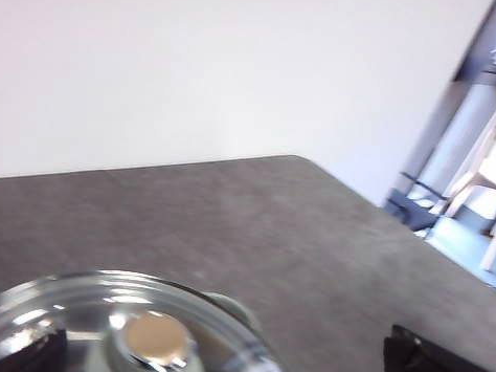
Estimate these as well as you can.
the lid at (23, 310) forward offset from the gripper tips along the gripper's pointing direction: 190 mm
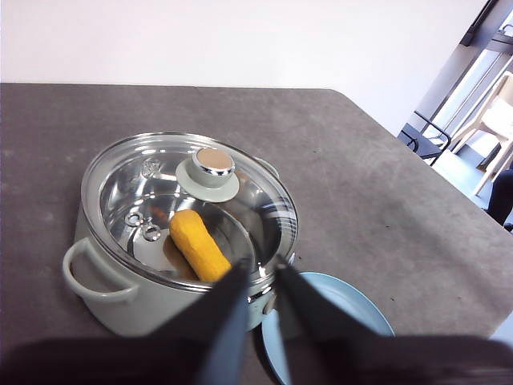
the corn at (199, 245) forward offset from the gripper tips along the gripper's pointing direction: 273 mm
